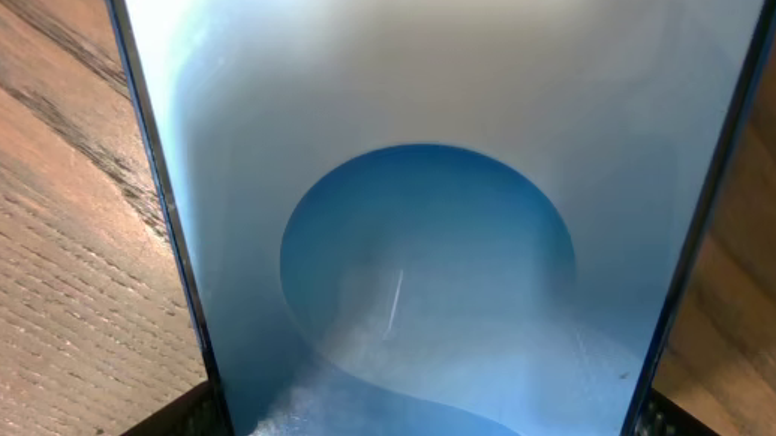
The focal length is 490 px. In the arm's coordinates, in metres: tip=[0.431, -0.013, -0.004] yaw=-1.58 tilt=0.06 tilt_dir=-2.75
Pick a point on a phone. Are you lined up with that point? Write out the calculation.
Phone: pixel (442, 134)
Where the gripper would land: (425, 411)
Gap right in the image: about 0.001 m
Gap up in the image: about 0.057 m
Image right, in the arm's axes = (cos(yaw), sin(yaw)) = (cos(-1.58), sin(-1.58)) = (-0.009, -1.000)
Image up, in the arm's axes = (-sin(yaw), cos(yaw)) = (1.000, -0.009)
Move = gap right * image right + gap up * image up = 0.001 * (-0.009, -1.000) + 0.057 * (1.000, -0.009) = (0.057, -0.002) m
Target = tip + move = (0.431, -0.013) + (0.057, -0.002) = (0.488, -0.015) m
Length of the move = sqrt(0.057^2 + (-0.002)^2) = 0.057 m
Lined up (within 0.02 m)? 0.057 >= 0.02, so no
